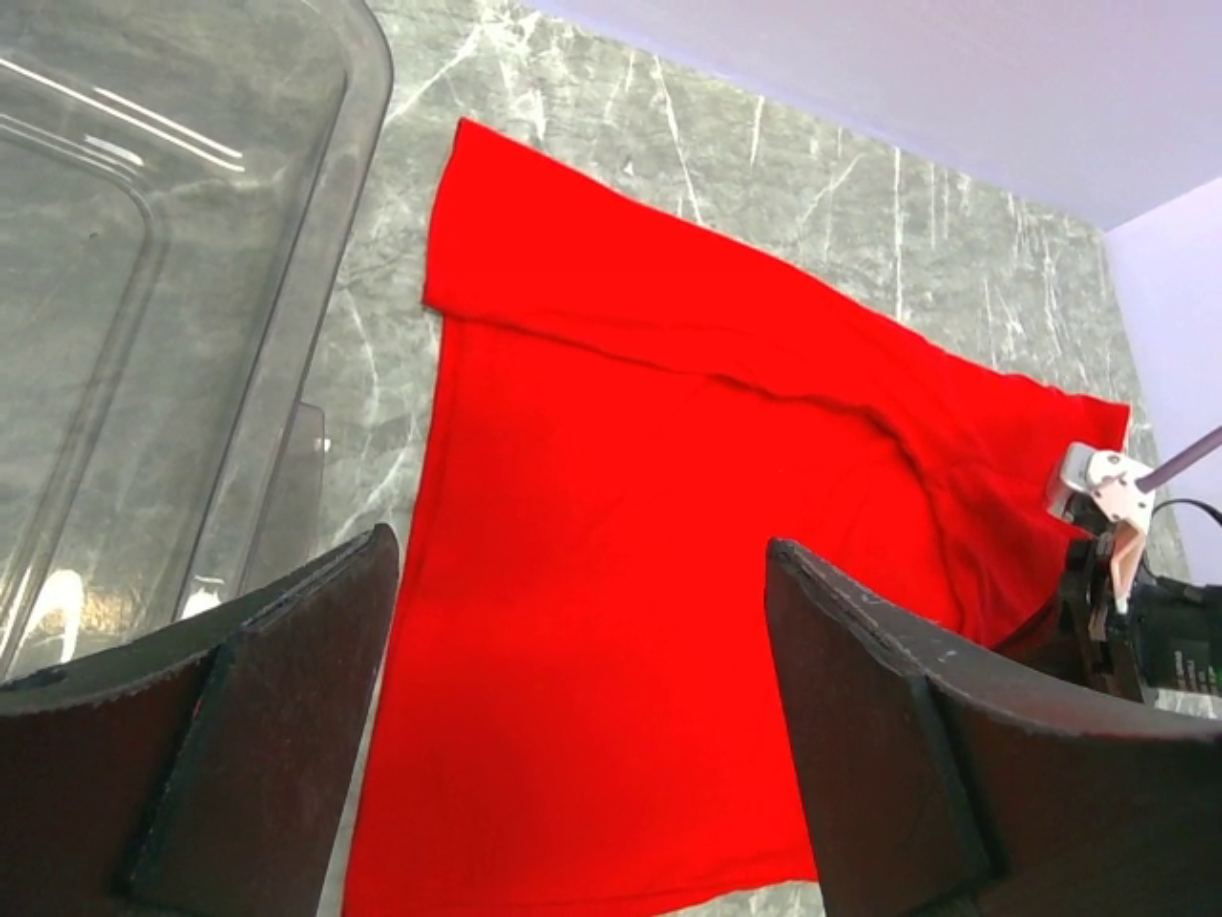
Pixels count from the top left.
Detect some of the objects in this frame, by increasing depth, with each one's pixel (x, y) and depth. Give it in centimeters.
1. clear plastic bin: [182, 180], 31.3 cm
2. red cloth: [579, 713], 34.8 cm

